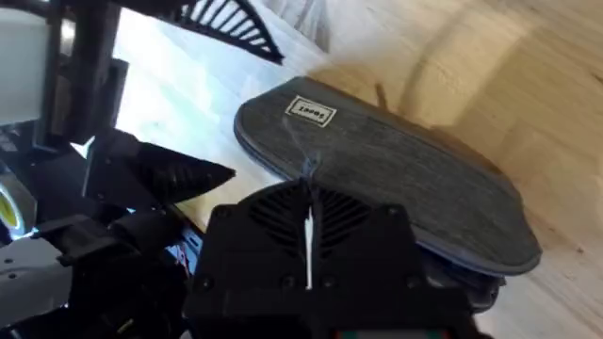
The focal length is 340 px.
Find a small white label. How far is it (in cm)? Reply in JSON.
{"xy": [308, 109], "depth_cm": 26.4}
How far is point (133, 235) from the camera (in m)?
0.413
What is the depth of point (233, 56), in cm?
34.4
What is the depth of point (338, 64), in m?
0.295
